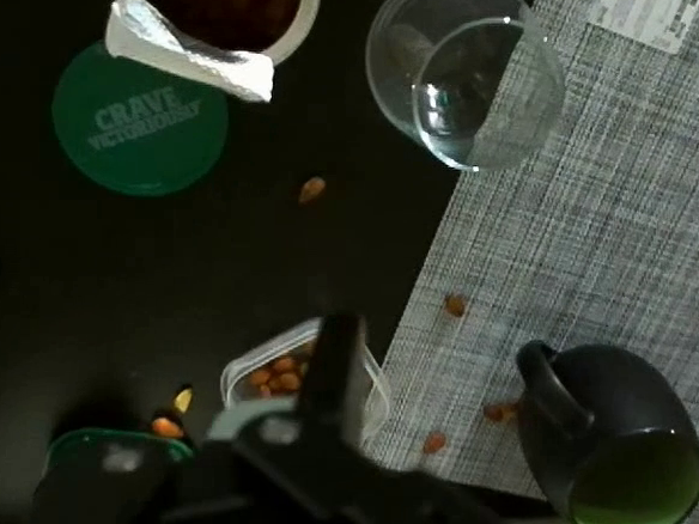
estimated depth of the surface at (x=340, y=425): 127 mm.
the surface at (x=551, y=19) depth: 478 mm.
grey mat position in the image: (x=675, y=177)
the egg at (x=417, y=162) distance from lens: Not in view.
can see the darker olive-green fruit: No.
